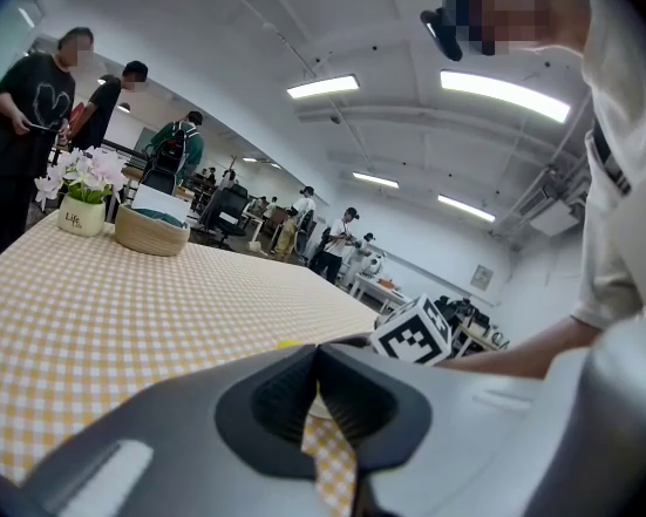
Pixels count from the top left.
| the surface at (251, 265) camera depth (metres) | 0.67 |
| nearest pick (the surface at (374, 162), the surface at (357, 115)) | surface at (357, 115) |
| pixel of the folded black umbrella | folded black umbrella not found |
| can see the woven basket | true |
